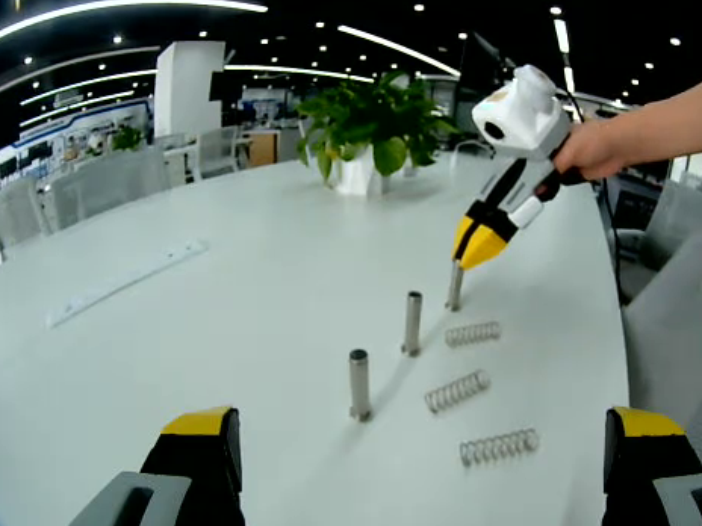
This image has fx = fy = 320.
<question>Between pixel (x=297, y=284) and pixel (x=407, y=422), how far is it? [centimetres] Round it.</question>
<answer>22</answer>
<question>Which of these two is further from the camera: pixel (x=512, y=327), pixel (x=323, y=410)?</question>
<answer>pixel (x=512, y=327)</answer>
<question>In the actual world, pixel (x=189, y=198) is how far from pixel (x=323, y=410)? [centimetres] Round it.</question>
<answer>78</answer>
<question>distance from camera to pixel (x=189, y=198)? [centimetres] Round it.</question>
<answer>80</answer>
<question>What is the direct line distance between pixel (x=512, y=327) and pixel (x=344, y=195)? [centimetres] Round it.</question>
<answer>55</answer>
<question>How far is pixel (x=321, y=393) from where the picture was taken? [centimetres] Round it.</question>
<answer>23</answer>
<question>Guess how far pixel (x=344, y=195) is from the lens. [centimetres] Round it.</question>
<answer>76</answer>
